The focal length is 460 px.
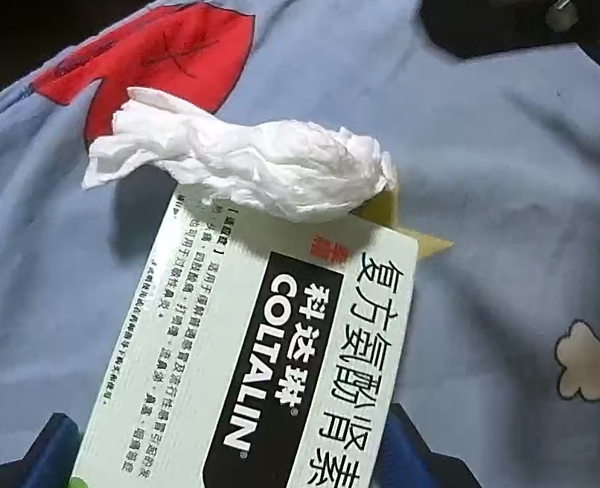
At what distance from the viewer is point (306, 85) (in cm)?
17.0

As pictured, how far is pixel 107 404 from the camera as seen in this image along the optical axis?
0.095 meters

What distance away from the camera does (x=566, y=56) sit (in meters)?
0.214

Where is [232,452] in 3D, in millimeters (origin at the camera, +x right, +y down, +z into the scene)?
(-14, 47, 96)

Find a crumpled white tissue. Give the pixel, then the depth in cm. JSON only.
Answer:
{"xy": [251, 164], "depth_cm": 10.3}

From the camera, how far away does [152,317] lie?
105mm

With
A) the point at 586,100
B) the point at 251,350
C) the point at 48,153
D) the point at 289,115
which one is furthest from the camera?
the point at 586,100

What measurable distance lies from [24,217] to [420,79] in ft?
0.525

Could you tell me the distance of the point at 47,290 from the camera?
11.9cm

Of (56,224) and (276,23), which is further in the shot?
(276,23)

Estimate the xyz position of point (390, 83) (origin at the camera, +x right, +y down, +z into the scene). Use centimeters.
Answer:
(3.8, -6.6, 17.8)

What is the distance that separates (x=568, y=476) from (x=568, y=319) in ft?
0.183

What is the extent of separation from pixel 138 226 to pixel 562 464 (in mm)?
158

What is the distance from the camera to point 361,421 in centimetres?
10.5

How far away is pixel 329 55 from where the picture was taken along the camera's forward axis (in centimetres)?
17.9

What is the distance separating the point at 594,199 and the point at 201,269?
0.168m

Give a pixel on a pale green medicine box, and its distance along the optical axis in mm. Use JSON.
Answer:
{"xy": [229, 439], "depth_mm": 97}

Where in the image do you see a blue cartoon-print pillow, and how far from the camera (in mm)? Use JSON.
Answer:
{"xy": [527, 328], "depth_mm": 143}

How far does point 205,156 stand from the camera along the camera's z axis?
106 millimetres

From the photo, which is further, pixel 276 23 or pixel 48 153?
pixel 276 23
